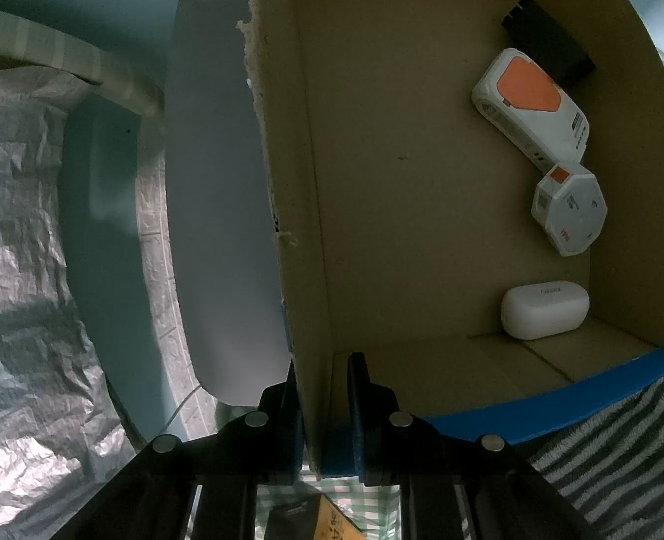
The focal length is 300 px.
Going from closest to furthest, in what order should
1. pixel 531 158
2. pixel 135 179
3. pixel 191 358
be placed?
pixel 531 158 → pixel 191 358 → pixel 135 179

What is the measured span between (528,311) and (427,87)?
0.509 ft

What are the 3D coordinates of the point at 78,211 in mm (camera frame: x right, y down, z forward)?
(-337, -83, 293)

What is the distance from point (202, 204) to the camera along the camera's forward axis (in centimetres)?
18.1

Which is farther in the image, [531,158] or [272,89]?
[531,158]

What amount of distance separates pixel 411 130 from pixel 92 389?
1.149ft

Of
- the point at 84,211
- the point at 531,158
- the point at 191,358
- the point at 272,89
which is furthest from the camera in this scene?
the point at 84,211

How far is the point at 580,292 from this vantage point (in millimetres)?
152

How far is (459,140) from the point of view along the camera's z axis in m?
0.168

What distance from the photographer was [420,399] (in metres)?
0.126

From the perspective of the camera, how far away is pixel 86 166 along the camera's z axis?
0.303 meters

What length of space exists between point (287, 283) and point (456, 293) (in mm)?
139

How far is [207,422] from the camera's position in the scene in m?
0.621

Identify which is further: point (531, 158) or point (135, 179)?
point (135, 179)

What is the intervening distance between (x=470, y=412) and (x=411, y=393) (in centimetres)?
3.3

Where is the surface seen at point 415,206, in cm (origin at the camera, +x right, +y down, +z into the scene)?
(5.1, -3.9, 17.7)

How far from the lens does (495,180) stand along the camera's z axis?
169 millimetres

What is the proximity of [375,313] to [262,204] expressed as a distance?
0.097 meters

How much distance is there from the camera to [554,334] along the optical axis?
0.155 m

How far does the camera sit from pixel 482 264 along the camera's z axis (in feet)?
0.583

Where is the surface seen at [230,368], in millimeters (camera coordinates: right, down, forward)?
(-71, 69, 195)

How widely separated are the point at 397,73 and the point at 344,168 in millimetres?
79

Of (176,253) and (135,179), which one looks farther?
(135,179)
